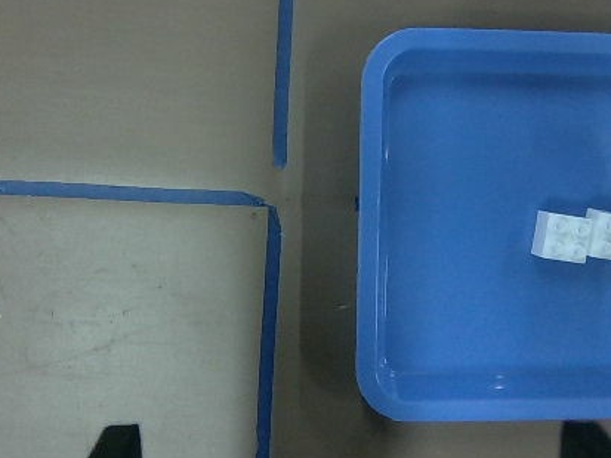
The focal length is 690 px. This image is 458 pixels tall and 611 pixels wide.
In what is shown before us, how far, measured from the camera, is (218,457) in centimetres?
50.3

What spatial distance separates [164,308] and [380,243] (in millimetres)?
159

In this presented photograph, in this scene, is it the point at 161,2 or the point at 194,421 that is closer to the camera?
the point at 161,2

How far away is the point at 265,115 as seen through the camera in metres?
0.48

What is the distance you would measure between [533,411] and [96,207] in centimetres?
33.3

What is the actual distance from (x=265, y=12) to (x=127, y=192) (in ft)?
0.52

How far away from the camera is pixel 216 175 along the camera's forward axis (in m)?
0.48

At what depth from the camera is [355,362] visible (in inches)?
19.77

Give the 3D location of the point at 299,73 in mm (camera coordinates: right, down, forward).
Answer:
(-4, -109, 474)

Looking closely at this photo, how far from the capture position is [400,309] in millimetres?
499

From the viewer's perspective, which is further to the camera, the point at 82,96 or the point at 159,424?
the point at 159,424

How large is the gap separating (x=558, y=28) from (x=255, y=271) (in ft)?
0.91

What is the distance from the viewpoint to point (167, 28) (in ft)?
1.52

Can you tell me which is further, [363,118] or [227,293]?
[227,293]

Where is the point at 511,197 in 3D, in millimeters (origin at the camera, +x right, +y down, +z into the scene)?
(148, -23, 495)

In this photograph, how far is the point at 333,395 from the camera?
1.653 feet

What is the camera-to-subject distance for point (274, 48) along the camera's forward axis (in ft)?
1.54

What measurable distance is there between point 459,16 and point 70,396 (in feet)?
1.26

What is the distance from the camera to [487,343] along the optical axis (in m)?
0.51

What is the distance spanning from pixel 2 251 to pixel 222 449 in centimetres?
20.9

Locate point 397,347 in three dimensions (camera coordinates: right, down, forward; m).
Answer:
(0.066, 0.086, 0.502)
